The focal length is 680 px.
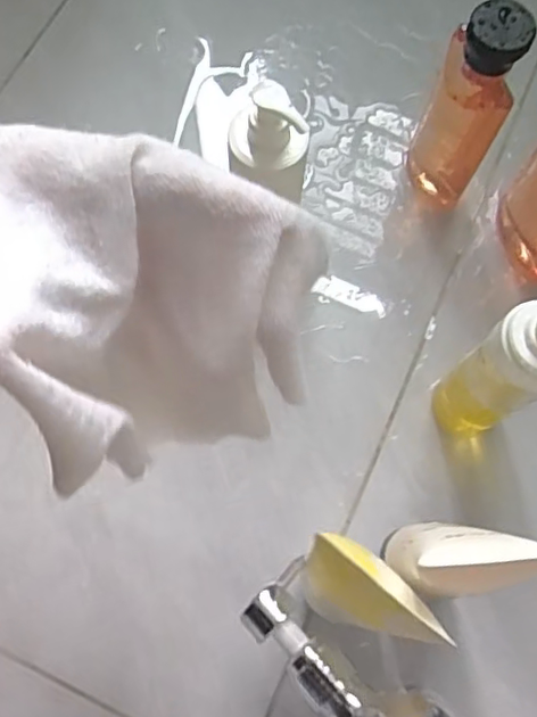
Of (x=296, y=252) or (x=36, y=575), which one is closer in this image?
(x=296, y=252)

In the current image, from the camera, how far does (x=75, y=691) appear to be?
1.455 feet

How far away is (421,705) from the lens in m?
0.351

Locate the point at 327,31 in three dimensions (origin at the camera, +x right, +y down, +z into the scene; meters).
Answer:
(0.052, -0.290, 0.590)

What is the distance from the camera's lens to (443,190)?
537mm

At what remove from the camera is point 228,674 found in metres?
0.445

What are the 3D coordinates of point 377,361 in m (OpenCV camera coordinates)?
(0.080, 0.002, 0.503)

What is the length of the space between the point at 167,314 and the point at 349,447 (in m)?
0.264

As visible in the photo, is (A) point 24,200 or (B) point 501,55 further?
(B) point 501,55

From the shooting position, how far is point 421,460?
0.488 meters

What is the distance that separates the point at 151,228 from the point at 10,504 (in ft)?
1.023

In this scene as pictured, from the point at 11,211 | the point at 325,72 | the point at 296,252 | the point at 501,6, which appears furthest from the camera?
the point at 325,72

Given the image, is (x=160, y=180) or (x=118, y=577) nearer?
(x=160, y=180)

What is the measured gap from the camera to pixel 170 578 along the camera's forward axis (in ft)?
1.511

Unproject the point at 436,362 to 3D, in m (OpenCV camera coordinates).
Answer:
(0.125, 0.003, 0.509)

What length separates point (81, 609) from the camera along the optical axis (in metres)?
0.455

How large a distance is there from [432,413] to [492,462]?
0.170 ft

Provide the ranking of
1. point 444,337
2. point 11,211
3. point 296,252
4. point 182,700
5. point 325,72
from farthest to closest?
point 325,72 → point 444,337 → point 182,700 → point 296,252 → point 11,211

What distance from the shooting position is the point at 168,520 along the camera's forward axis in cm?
47.0

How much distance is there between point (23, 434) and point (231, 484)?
15.0cm

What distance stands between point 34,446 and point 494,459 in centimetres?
32.0

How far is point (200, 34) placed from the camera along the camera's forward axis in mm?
587

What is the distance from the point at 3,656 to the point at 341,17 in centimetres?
56.3
